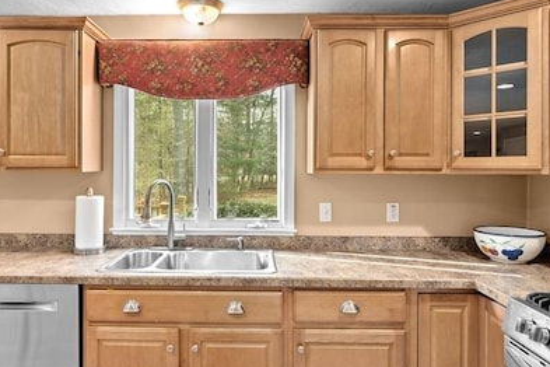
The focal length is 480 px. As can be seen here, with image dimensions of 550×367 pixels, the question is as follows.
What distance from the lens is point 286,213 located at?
2825 millimetres

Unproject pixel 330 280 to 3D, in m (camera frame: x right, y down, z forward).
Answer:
(0.24, 0.42, 2.14)

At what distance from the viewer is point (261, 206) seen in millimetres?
2876

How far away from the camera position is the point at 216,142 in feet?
9.37

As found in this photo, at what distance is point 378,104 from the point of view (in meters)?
2.46

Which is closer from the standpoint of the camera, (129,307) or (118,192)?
(129,307)

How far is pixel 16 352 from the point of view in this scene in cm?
209

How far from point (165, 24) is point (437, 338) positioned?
2.17 metres

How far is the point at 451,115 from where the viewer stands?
2.46 metres

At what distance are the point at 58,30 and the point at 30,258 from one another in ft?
3.89

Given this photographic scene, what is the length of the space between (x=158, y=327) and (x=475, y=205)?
73.5 inches

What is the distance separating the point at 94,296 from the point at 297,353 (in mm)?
935

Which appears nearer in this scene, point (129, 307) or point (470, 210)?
point (129, 307)

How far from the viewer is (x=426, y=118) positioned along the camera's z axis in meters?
2.47

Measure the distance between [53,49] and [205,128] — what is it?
36.3 inches

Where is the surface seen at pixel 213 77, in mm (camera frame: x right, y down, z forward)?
(-349, -595, 2667)

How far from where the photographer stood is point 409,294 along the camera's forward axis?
2.17 meters

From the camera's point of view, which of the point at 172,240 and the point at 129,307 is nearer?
the point at 129,307

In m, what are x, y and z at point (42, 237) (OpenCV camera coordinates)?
(-1.36, 0.31, 2.73)

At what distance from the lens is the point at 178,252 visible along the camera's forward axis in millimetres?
2658

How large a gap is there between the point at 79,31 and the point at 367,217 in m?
1.87
